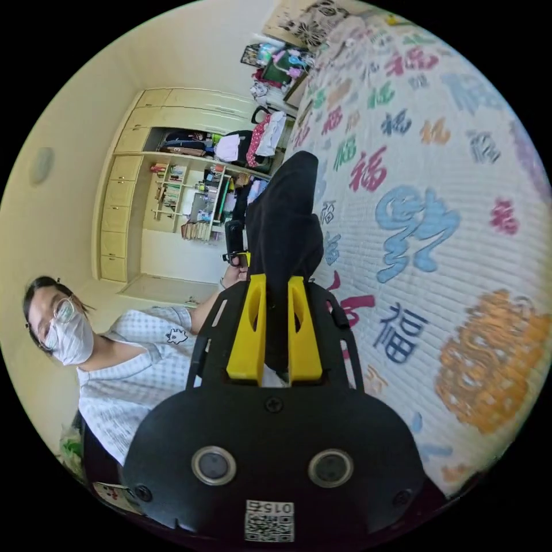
Operator: As seen in the photo, which lies farther from the camera: point x=376, y=175 or point x=177, y=232? Use a full sentence.
Robot: Depth comparison of point x=376, y=175 and point x=177, y=232: the farther is point x=177, y=232.
Operator: Is the gap between the camera and point x=318, y=146 smaller than 90 centimeters?
Robot: Yes
Operator: Range to point x=376, y=377? Use a full sentence.
Robot: The distance from the camera to point x=376, y=377 comes out to 20.7 centimeters.
Operator: If I drew a straight line from point x=376, y=377 to point x=376, y=175, how long would it be? Use a full sentence.
Robot: From point x=376, y=377 to point x=376, y=175 it is 37.1 centimeters.
Operator: What distance separates point x=192, y=255 from the camera? Use a full sentence.
Robot: From the lens, point x=192, y=255 is about 269.1 centimeters away.
Operator: Determine the distance from point x=177, y=232 to point x=192, y=255. Use a full sentence.
Robot: Taking depth into account, point x=177, y=232 and point x=192, y=255 are 50.2 centimeters apart.
Operator: From the camera, how far is point x=169, y=222? Use a full sentence.
Robot: Point x=169, y=222 sits 234.9 centimeters from the camera.
Operator: Estimate the true distance between point x=169, y=222 and point x=318, y=146. Use a full sentence.
Robot: Measured point to point, point x=169, y=222 and point x=318, y=146 are 281.3 centimeters apart.
